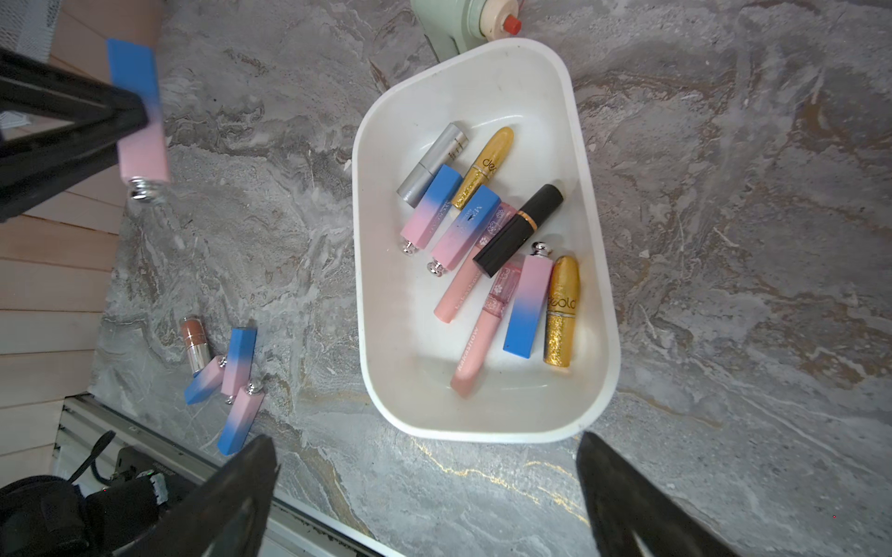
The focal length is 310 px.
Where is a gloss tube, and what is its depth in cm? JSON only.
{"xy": [450, 142], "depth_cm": 27.4}
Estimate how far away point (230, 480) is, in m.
0.075
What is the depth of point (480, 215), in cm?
25.7
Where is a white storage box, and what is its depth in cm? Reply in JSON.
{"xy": [500, 86], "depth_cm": 24.8}
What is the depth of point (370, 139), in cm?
26.6
